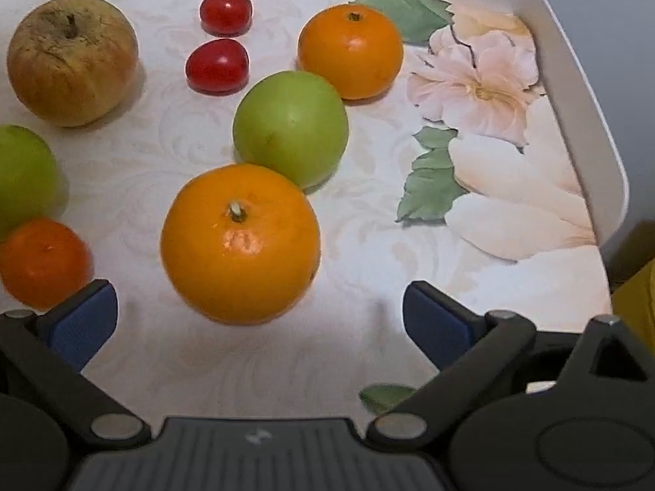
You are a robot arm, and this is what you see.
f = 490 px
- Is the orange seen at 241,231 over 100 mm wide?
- Nope
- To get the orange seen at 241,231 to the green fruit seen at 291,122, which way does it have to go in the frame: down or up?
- Up
